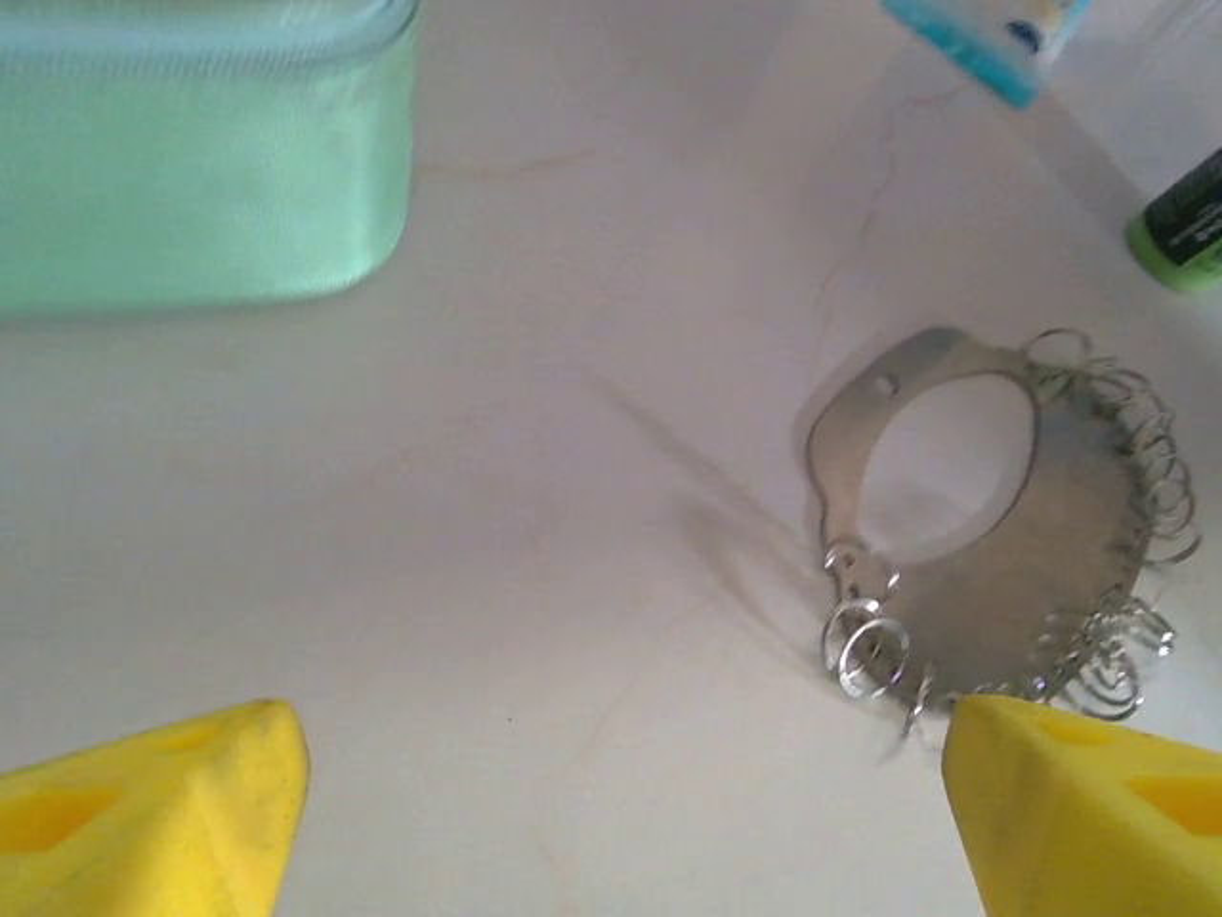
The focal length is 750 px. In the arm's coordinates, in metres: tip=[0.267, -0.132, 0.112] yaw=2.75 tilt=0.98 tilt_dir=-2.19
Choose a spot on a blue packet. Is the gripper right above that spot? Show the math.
Blue packet: pixel (1007, 42)
Going straight down, the gripper lands at: (491, 795)
Gap right in the image ≈ 0.244 m
Gap up in the image ≈ 0.368 m
Image right, in the arm's axes = (cos(yaw), sin(yaw)) = (cos(2.75), sin(2.75)) = (-0.924, 0.382)
Image up, in the arm's axes = (-sin(yaw), cos(yaw)) = (-0.382, -0.924)
Move = gap right × image right + gap up × image up = 0.244 × (-0.924, 0.382) + 0.368 × (-0.382, -0.924) = (-0.366, -0.247) m
New position = tip + move = (0.267, -0.132) + (-0.366, -0.247) = (-0.099, -0.379) m
Distance to move = √((-0.366)² + (-0.247)²) = 0.442 m
Lined up (within 0.02 m)? 0.442 ≥ 0.02, so no
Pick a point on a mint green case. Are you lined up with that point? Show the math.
Mint green case: pixel (205, 153)
Going straight down, the gripper lands at: (491, 795)
Gap right in the image ≈ -0.080 m
Gap up in the image ≈ 0.118 m
Image right, in the arm's axes = (cos(yaw), sin(yaw)) = (cos(2.75), sin(2.75)) = (-0.924, 0.382)
Image up, in the arm's axes = (-sin(yaw), cos(yaw)) = (-0.382, -0.924)
Move = gap right × image right + gap up × image up = -0.080 × (-0.924, 0.382) + 0.118 × (-0.382, -0.924) = (0.029, -0.140) m
New position = tip + move = (0.267, -0.132) + (0.029, -0.140) = (0.296, -0.272) m
Distance to move = √(0.029² + (-0.140)²) = 0.143 m
Lined up (within 0.02 m)? 0.143 ≥ 0.02, so no
